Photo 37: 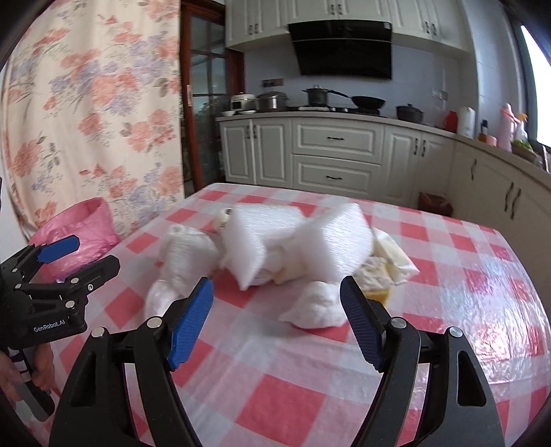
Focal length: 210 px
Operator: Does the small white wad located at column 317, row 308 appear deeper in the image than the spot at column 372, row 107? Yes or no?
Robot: no
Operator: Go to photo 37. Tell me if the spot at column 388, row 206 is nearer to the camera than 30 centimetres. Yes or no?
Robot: no
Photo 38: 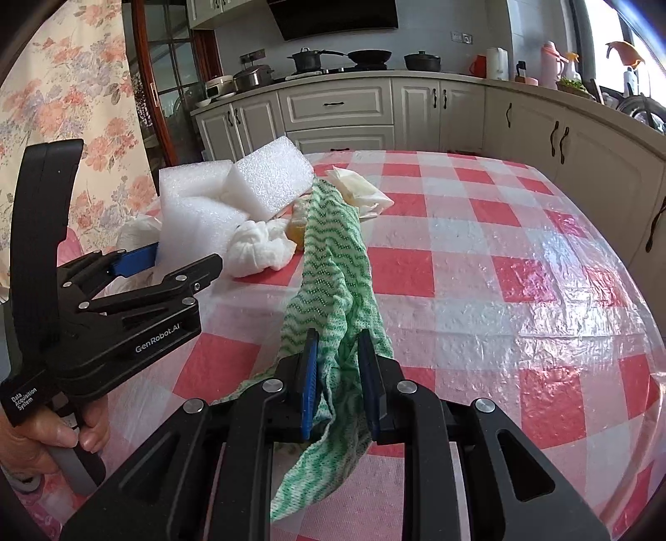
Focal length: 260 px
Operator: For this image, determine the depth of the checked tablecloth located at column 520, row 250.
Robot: 20.1 centimetres
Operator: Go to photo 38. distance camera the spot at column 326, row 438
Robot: 9.0 centimetres
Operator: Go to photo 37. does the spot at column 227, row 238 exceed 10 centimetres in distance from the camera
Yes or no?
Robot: yes
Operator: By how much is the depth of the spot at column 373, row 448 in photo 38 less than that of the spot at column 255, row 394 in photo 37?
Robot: 2.5 centimetres
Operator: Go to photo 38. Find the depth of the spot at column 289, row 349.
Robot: 13.0 centimetres
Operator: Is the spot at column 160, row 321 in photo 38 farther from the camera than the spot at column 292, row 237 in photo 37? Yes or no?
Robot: no
